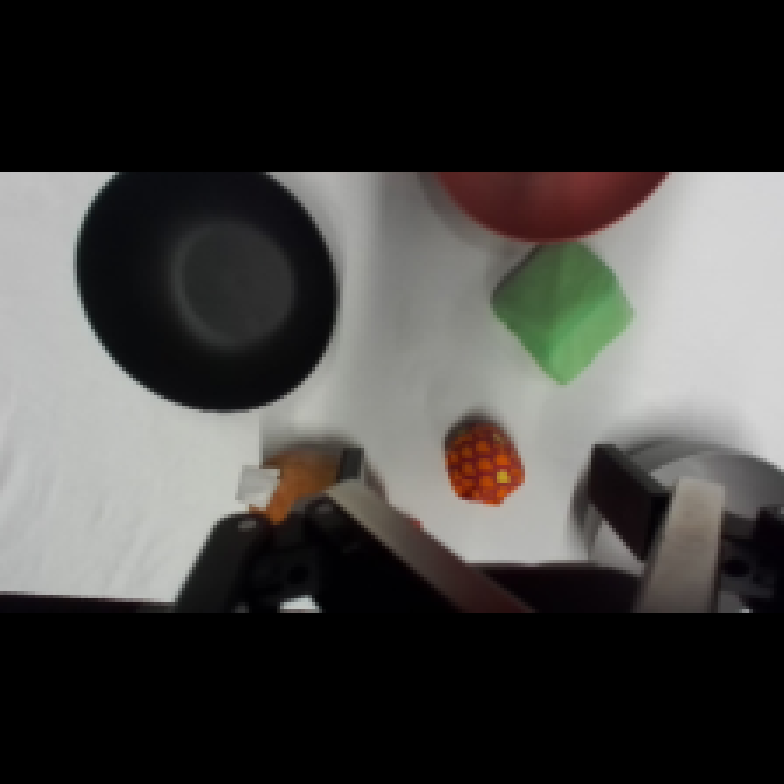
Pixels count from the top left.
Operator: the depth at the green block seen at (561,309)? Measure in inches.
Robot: 13 inches
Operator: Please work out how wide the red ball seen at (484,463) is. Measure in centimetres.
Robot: 6 centimetres
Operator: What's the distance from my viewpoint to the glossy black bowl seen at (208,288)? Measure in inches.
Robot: 14 inches
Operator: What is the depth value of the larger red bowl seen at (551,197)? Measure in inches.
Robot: 13 inches
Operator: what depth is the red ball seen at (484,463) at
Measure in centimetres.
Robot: 35 centimetres
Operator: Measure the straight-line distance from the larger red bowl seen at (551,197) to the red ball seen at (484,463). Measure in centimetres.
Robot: 22 centimetres
